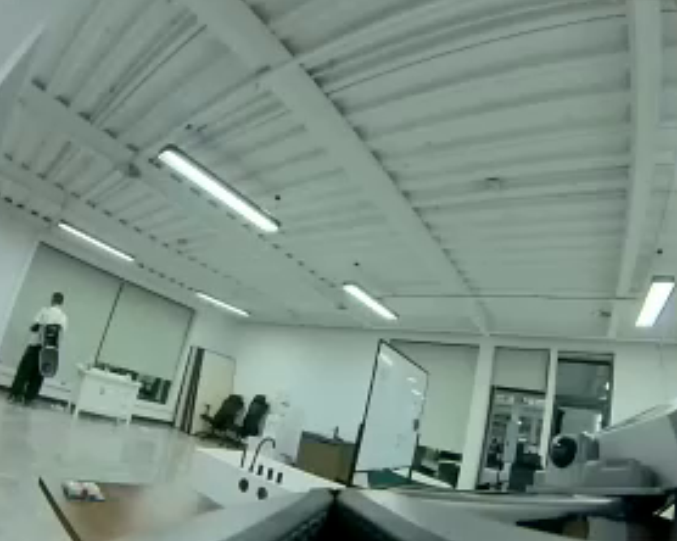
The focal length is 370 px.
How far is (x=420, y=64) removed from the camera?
1.84 metres

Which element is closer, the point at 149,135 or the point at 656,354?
the point at 149,135

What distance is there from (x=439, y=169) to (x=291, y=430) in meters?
4.55

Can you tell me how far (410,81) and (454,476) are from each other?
4.82 metres

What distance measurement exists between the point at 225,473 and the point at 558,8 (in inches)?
142.50

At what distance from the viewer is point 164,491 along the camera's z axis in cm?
112.3

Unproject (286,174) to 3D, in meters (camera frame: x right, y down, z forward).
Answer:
(-0.432, -0.810, 3.043)

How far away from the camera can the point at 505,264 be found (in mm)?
3550

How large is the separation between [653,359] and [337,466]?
4717 millimetres

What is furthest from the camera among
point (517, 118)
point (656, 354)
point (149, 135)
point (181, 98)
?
point (656, 354)

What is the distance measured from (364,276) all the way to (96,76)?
3.54m

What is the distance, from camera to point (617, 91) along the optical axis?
1.59 m

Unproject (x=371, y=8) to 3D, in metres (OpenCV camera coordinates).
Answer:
(0.160, -1.264, 1.605)

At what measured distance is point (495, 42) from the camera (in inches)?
63.25

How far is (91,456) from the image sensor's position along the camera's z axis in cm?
312.3

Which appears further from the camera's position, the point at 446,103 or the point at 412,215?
the point at 412,215

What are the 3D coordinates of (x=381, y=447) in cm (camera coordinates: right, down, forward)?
(31.1, 125.2, 241.5)

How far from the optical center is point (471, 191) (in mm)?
2702

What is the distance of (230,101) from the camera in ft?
7.06

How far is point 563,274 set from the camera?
3417mm

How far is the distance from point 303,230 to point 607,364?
4.34 meters

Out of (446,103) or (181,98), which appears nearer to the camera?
(446,103)

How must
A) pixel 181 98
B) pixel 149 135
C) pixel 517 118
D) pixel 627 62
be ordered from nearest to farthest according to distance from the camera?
1. pixel 627 62
2. pixel 517 118
3. pixel 181 98
4. pixel 149 135
